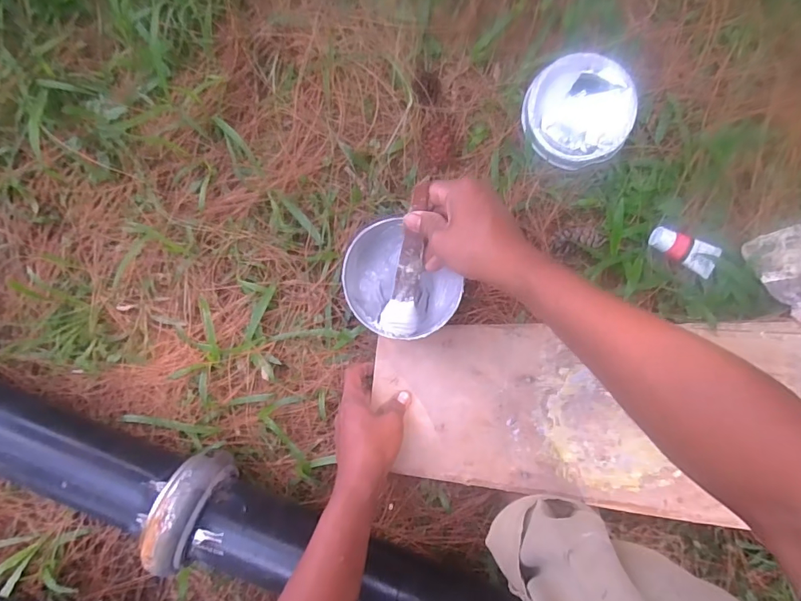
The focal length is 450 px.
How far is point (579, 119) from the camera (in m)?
0.513
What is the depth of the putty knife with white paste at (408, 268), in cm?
46.0
